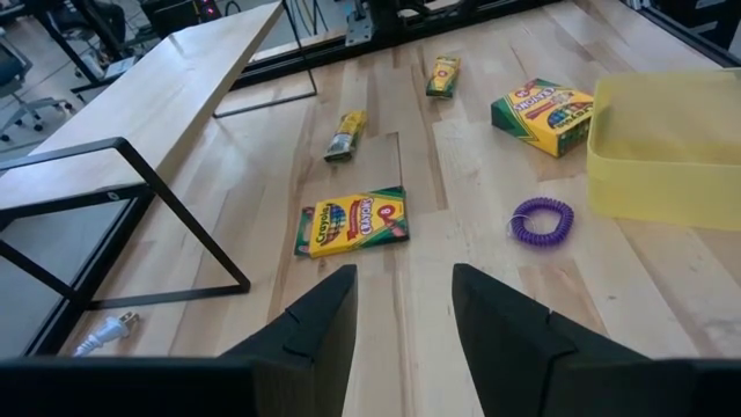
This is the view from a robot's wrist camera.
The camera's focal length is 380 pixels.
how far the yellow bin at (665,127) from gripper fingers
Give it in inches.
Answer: It measures 14.7 inches.
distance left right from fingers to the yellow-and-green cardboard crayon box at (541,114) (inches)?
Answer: 6.5 inches right, approximately.
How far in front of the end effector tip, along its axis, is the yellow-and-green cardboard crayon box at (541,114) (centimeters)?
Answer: About 30.8 centimeters.
